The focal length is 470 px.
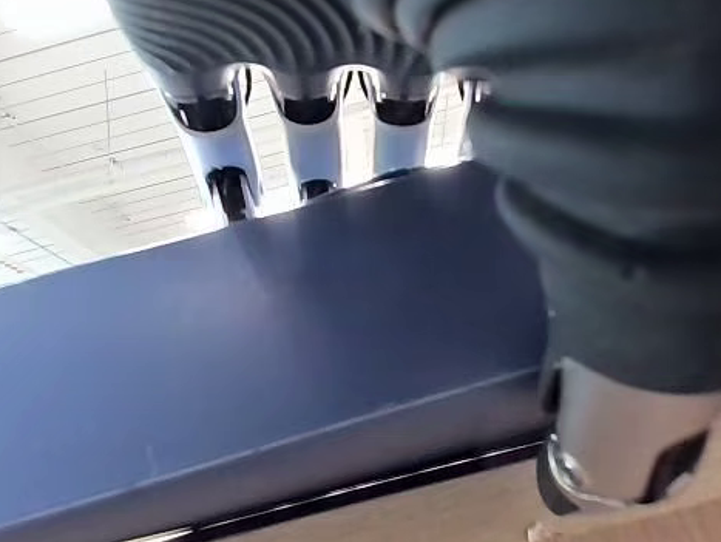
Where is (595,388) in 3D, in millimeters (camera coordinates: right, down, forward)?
(36, 18, 68)

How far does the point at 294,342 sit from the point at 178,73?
52 mm

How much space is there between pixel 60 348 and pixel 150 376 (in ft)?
0.079

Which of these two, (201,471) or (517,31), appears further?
(201,471)

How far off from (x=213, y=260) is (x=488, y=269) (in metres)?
0.061

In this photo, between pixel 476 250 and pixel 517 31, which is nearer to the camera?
pixel 517 31

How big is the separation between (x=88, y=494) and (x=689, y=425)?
10.7cm

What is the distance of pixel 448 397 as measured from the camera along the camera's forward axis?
3.47 inches

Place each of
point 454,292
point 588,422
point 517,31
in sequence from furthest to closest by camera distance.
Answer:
point 454,292
point 588,422
point 517,31

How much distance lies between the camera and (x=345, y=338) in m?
0.096

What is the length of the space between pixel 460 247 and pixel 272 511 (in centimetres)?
7.6

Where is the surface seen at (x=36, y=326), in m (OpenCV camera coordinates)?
(-0.074, 0.013, 0.109)

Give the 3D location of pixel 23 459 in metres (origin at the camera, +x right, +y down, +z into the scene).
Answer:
(-0.070, 0.039, 0.097)

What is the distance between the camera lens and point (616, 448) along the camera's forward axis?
0.231ft

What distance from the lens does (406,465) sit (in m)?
0.108

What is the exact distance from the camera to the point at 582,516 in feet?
0.306

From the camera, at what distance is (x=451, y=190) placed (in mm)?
107

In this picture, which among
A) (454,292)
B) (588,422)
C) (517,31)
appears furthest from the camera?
(454,292)

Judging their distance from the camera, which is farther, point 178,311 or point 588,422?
point 178,311

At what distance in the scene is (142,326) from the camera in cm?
10.5

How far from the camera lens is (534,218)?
62 mm

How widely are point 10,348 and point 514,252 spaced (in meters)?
0.115

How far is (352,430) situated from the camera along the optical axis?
90mm
